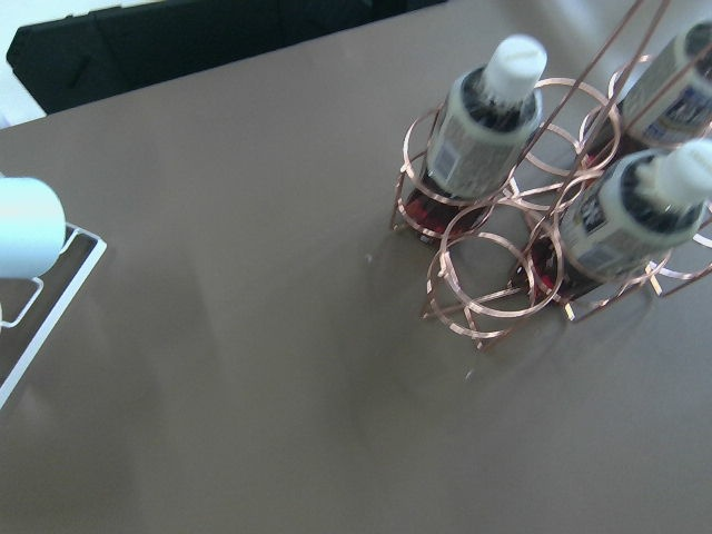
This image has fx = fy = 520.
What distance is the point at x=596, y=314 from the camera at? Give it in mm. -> 463 millimeters
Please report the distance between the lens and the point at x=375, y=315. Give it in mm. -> 460 millimeters
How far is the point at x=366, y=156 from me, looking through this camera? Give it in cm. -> 51.6 centimeters
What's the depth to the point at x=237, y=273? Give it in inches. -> 18.6 inches
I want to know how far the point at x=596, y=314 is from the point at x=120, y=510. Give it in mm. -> 430 millimeters
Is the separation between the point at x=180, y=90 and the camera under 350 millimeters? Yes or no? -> no
